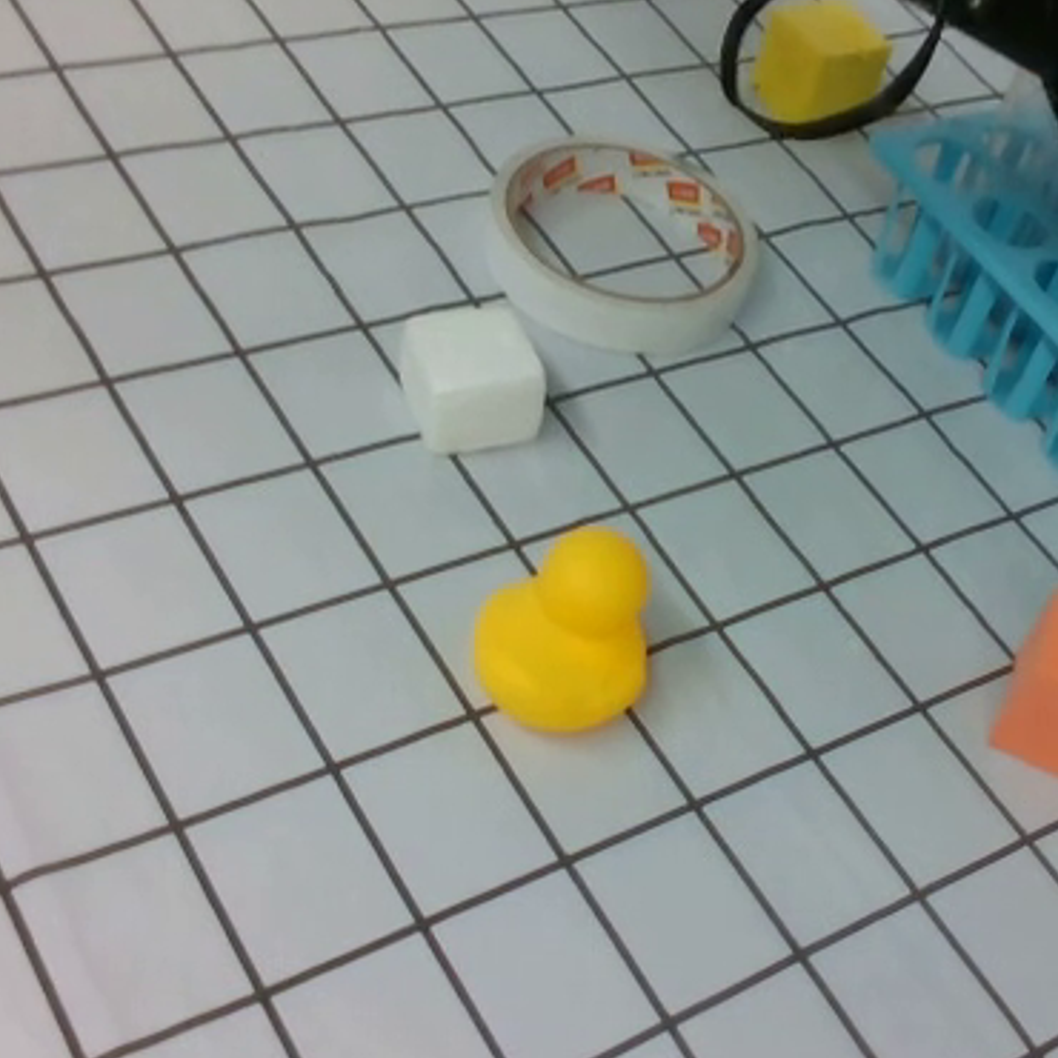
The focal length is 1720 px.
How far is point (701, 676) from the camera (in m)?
0.482
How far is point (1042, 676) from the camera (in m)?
0.463
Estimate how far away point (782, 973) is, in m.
0.425
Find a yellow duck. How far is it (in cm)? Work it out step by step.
Position in the image: (561, 641)
Edge pixels: (561, 539), (561, 730)
Size in pixels = 730 − 539 = 191 px
True size ≈ 5.0 cm
Distance from the camera = focal length × true size ÷ size in pixels = 1720 × 5.0 ÷ 191 = 45.0 cm
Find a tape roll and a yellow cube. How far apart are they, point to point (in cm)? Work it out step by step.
Tape roll: at (567, 170), depth ≈ 61.6 cm
Yellow cube: at (822, 64), depth ≈ 65.8 cm
Gap across the image ≈ 10.6 cm
Depth gap = 65.8 − 61.6 = 4.2 cm
Distance = √(gap across the image² + depth gap²) = √(10.6² + 4.2²) = 11.4 cm
